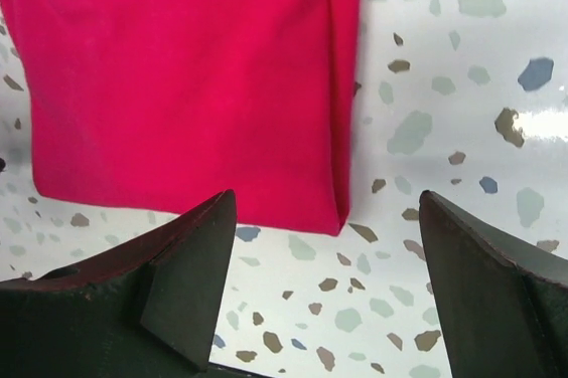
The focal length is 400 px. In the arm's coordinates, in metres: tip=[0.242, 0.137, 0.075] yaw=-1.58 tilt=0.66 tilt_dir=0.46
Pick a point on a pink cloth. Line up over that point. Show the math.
Pink cloth: pixel (184, 35)
Spot straight below the gripper: (369, 151)
Gap right in the image ≈ -0.090 m
Gap up in the image ≈ 0.059 m
Image right, in the arm's axes = (cos(yaw), sin(yaw)) = (cos(-1.58), sin(-1.58)) = (-0.009, -1.000)
Image up, in the arm's axes = (-sin(yaw), cos(yaw)) = (1.000, -0.009)
Move = gap right × image right + gap up × image up = -0.090 × (-0.009, -1.000) + 0.059 × (1.000, -0.009) = (0.060, 0.089) m
Goal = tip + move = (0.242, 0.137) + (0.060, 0.089) = (0.302, 0.226) m
Distance to move = √(0.060² + 0.089²) = 0.107 m
Lined up before moving (within 0.02 m)? 0.107 ≥ 0.02, so no
